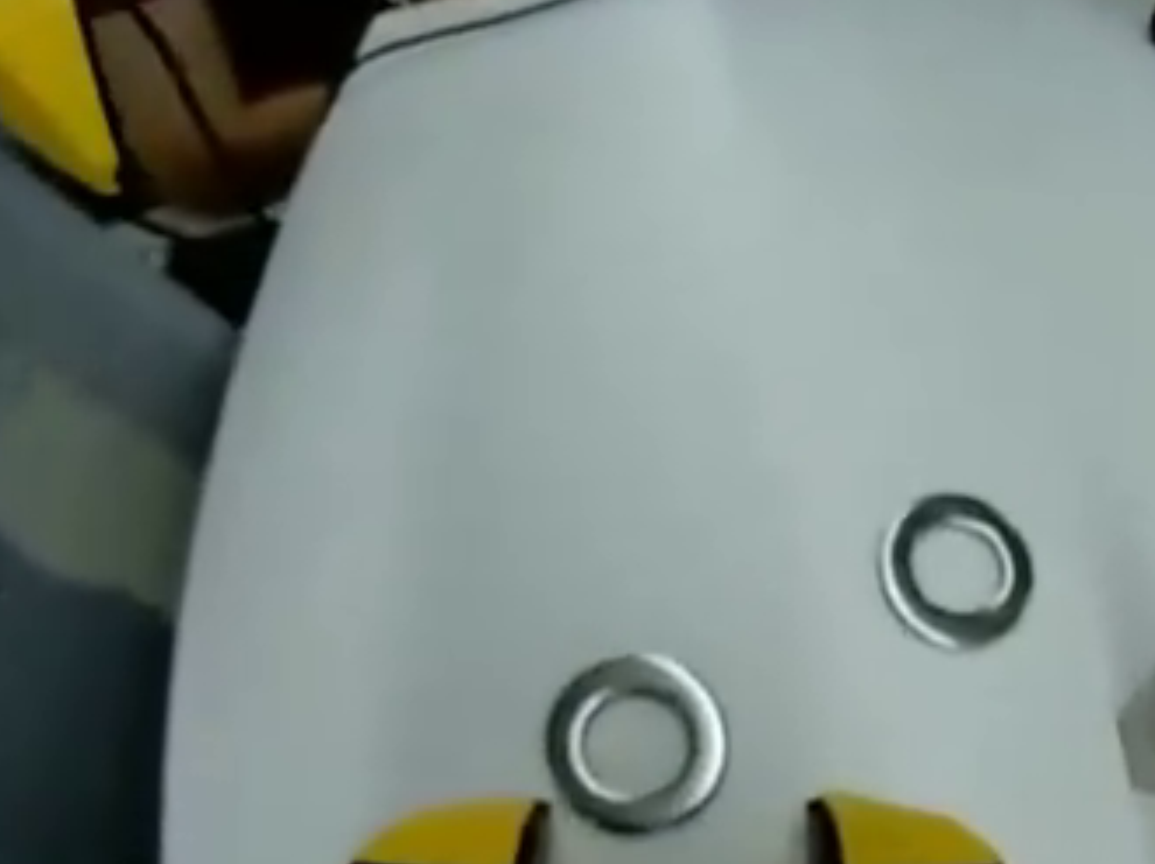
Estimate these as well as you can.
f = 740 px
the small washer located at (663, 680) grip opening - 3.6 centimeters
